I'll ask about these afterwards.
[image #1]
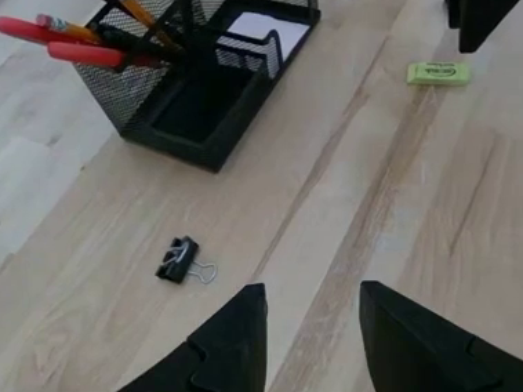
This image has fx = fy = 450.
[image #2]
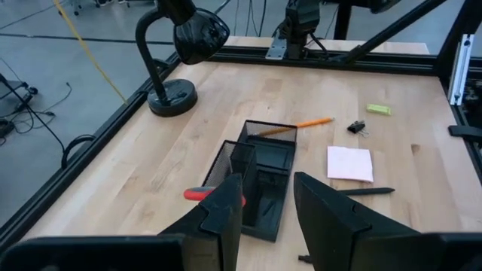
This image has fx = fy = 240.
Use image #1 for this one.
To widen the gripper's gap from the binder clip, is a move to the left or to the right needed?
Right
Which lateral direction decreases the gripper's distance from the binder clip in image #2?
Right
